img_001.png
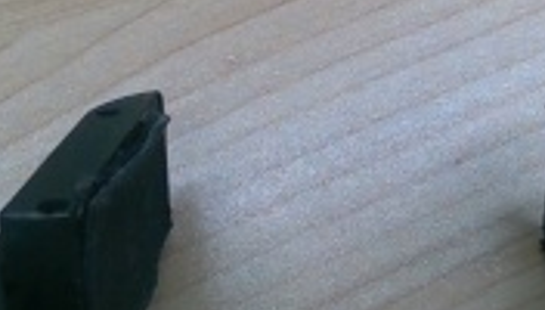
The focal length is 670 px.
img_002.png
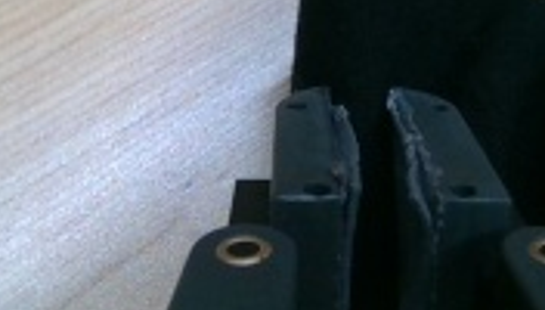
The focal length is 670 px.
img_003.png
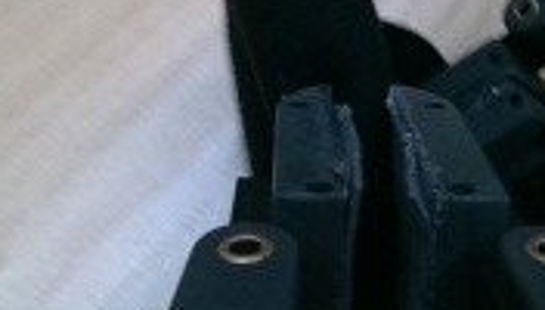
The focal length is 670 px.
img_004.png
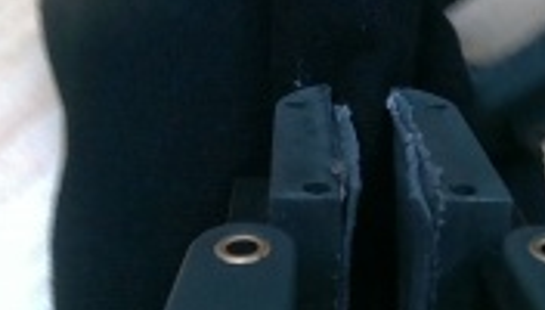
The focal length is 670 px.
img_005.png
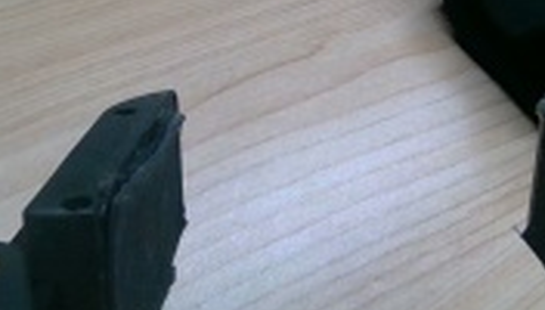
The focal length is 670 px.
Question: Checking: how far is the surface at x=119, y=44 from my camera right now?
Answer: about 20.8 cm

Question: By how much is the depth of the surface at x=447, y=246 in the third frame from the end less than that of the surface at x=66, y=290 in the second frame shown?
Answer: 5.2 cm

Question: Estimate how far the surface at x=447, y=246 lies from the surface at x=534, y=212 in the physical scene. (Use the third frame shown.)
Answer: about 8.6 cm

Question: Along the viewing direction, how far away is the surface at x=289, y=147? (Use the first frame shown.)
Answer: about 11.4 cm

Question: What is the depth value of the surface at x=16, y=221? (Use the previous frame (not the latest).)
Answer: about 15.7 cm

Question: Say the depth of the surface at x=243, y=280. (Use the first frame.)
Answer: about 10.4 cm

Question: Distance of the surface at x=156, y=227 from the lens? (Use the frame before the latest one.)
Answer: about 10.8 cm

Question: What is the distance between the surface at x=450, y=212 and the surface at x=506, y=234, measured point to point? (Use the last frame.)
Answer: about 1.6 cm

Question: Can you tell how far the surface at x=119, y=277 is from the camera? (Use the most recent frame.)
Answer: about 7.4 cm

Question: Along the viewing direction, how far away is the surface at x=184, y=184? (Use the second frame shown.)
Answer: about 14.0 cm

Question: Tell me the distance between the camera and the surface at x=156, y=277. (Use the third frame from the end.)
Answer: about 15.7 cm

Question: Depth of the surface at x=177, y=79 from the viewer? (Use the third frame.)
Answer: about 18.3 cm

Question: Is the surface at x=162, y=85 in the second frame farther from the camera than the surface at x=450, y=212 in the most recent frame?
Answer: nope

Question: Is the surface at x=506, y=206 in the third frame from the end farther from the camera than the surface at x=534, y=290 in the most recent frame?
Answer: nope

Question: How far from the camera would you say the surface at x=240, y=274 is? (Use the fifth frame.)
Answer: about 16.9 cm

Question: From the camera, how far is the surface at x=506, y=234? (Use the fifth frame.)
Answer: about 18.9 cm

